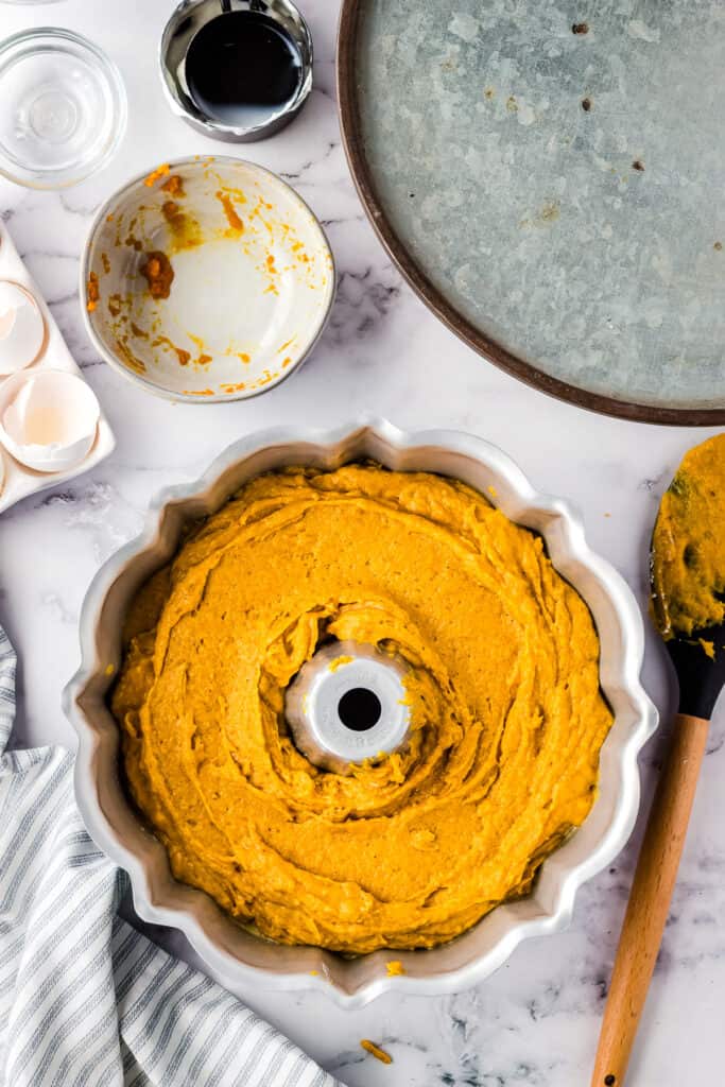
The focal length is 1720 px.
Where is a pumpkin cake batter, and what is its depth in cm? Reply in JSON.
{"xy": [455, 682], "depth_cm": 75.8}
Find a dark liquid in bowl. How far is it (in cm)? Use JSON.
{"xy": [242, 69], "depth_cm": 81.8}
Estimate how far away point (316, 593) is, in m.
0.757
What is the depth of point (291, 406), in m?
0.825
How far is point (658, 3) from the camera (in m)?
0.735
